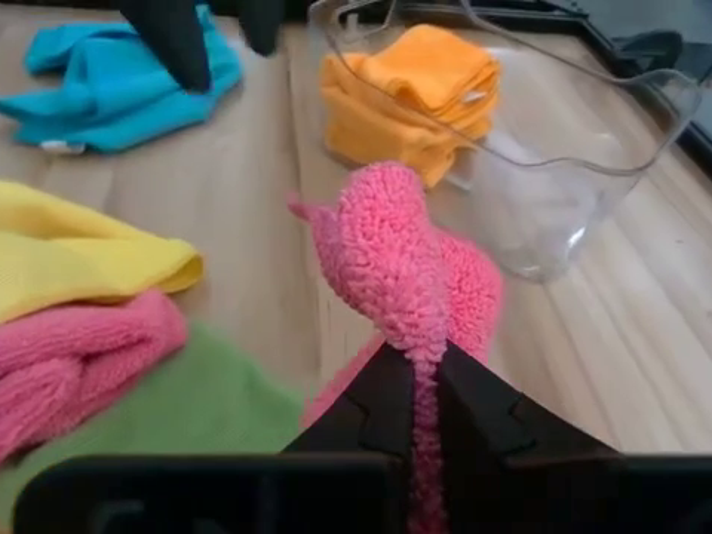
Query: distance camera the pink towel at 404,275
Give it in cm.
Result: 10.4 centimeters.
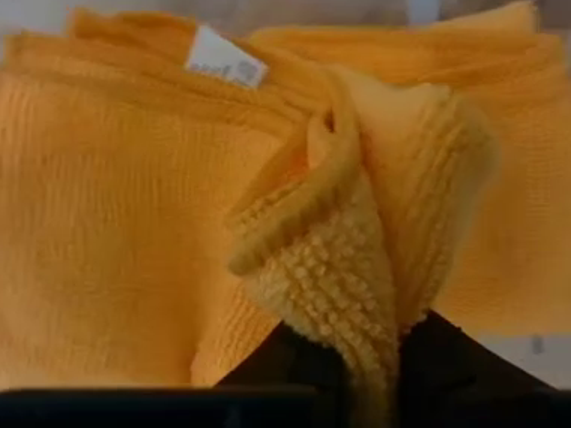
Query: distance camera the folded orange towel at 346,263
Give it in cm.
Result: 7.6 centimeters.
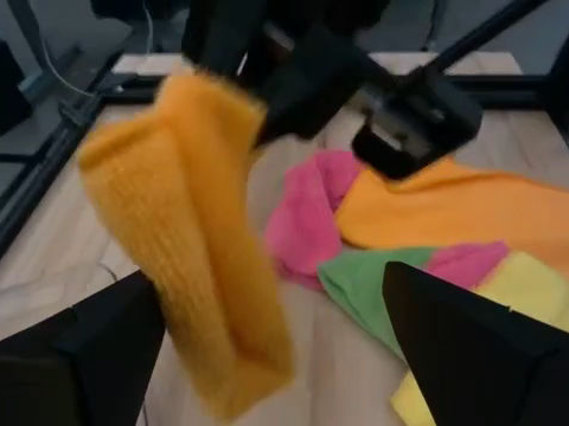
Query: distance camera the green towel at 372,284
Give it in cm.
Result: 38.1 centimeters.
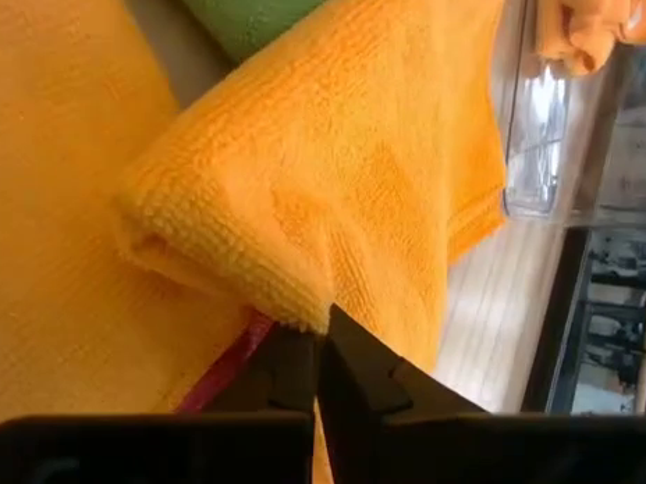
Query: distance camera the orange cloth at 308,227
Give it in cm.
Result: 10.6 centimeters.
